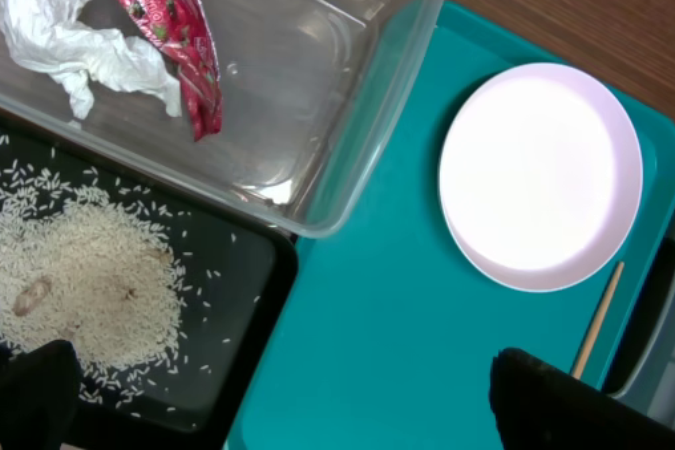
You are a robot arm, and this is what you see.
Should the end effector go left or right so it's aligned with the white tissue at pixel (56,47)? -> left
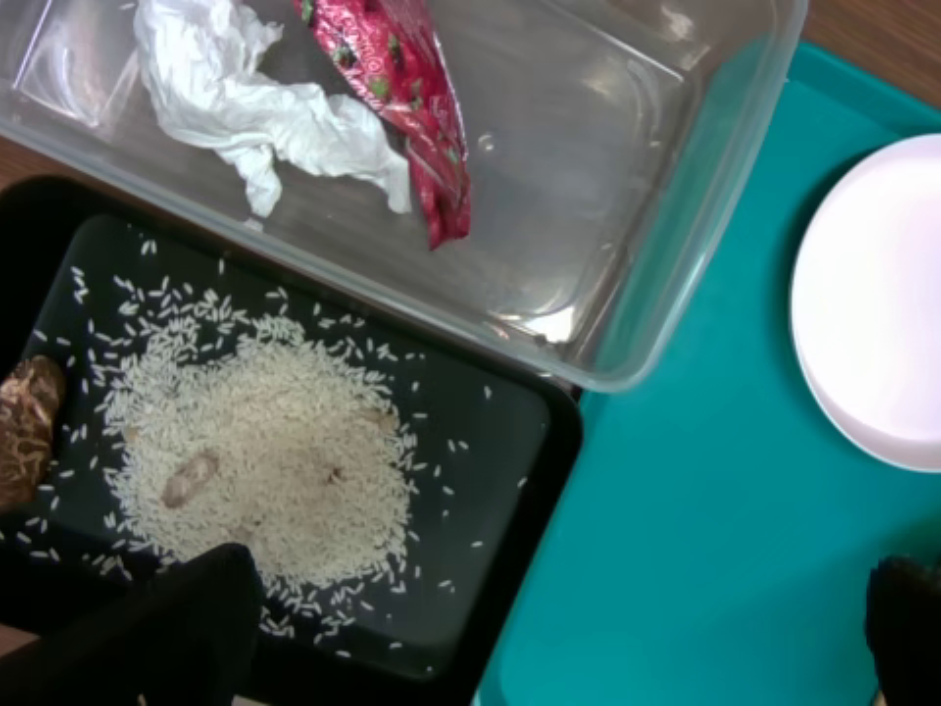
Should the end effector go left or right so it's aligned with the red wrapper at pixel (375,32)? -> left
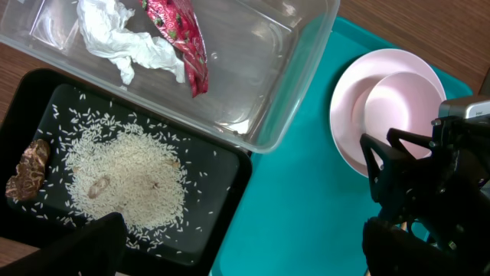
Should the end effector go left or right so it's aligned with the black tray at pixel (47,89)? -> left
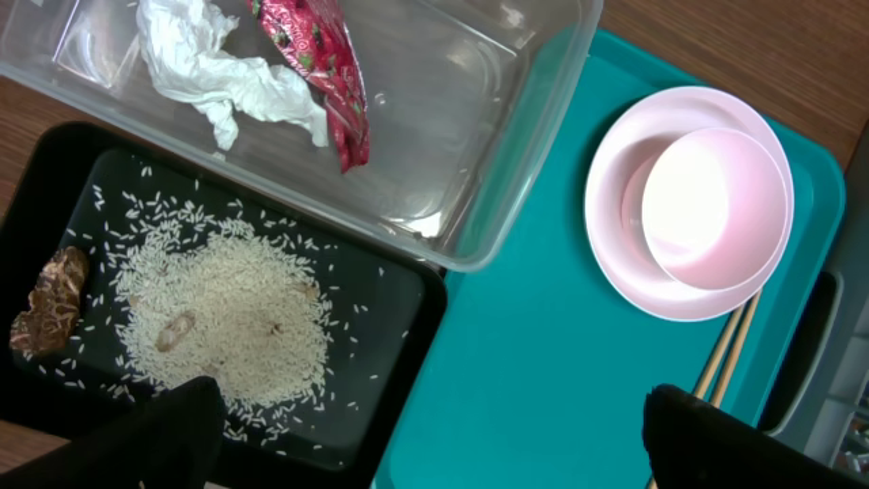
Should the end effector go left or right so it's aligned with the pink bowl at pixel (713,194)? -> right
